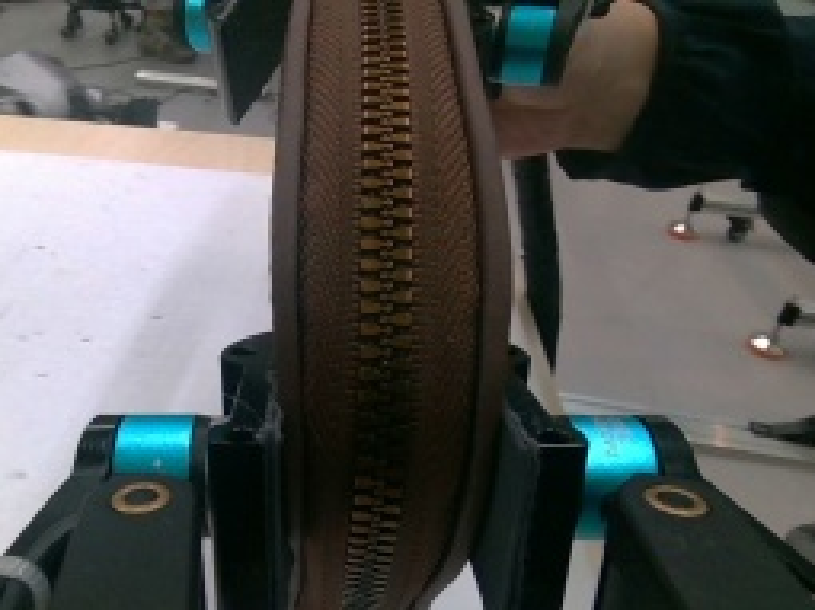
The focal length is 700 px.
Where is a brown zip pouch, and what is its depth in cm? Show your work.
Position in the image: (394, 263)
Edges: (276, 332), (506, 332)
Apparent span = 506 − 276 = 230 px
Real span ≈ 2.8 cm
Distance = focal length × real span ÷ apparent span = 700 × 2.8 ÷ 230 = 8.5 cm
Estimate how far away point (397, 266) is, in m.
0.08
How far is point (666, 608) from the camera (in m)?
0.06
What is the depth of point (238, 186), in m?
0.43
